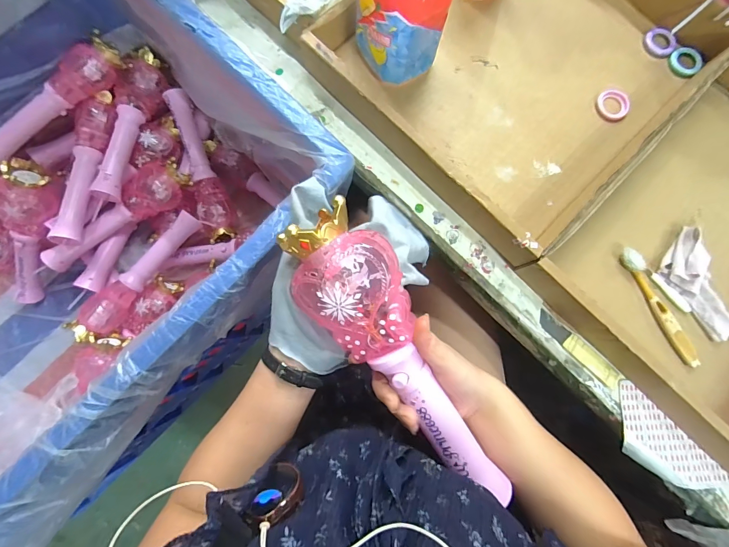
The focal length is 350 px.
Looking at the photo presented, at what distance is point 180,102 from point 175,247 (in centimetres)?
29.1

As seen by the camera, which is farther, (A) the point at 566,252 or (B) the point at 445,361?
(A) the point at 566,252

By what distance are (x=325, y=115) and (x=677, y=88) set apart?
0.431 metres

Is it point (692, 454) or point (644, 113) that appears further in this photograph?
point (644, 113)

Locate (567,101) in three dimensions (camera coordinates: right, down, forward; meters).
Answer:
(0.243, -0.205, 0.422)

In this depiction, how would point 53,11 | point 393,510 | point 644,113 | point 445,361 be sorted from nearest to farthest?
point 393,510 < point 445,361 < point 644,113 < point 53,11

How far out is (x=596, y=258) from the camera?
39.7 cm

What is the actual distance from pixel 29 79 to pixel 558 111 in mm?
852

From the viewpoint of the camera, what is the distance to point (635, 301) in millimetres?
388

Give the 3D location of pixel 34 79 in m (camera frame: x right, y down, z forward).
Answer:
(-0.580, -0.342, 0.622)

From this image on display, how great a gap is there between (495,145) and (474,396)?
0.931ft

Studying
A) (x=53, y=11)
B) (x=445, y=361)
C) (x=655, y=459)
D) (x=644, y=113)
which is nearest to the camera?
(x=445, y=361)

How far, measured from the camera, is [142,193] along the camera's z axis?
69.1 cm

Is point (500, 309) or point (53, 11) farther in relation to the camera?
point (53, 11)

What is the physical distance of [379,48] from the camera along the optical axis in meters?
0.381

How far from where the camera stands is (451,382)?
0.315 metres

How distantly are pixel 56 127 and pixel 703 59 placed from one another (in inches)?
41.69

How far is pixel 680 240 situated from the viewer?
393mm

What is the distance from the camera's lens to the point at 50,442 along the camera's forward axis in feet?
1.144

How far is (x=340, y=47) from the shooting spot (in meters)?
0.429

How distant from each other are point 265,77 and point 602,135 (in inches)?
15.85

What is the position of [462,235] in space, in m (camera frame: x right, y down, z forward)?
(0.112, -0.044, 0.408)

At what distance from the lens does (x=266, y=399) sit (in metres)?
0.318
